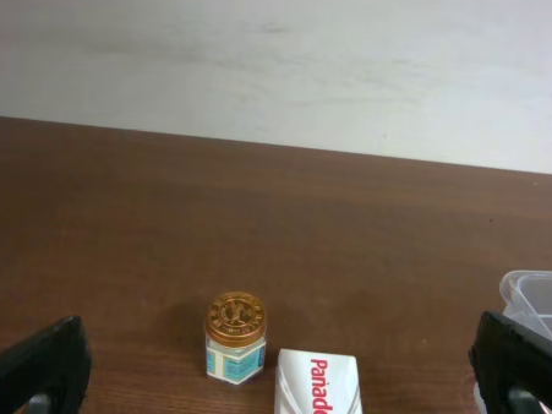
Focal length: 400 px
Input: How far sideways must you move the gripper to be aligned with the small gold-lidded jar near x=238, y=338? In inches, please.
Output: 1.1 in to the left
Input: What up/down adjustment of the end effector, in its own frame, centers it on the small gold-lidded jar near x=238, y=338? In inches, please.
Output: 4.4 in down
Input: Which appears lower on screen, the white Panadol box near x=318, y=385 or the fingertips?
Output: The white Panadol box near x=318, y=385
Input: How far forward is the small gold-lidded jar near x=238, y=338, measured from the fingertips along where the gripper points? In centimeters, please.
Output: About 10.7 cm
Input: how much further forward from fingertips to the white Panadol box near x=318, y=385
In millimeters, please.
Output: About 94 mm
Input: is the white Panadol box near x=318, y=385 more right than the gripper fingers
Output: Yes
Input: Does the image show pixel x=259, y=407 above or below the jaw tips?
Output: Below
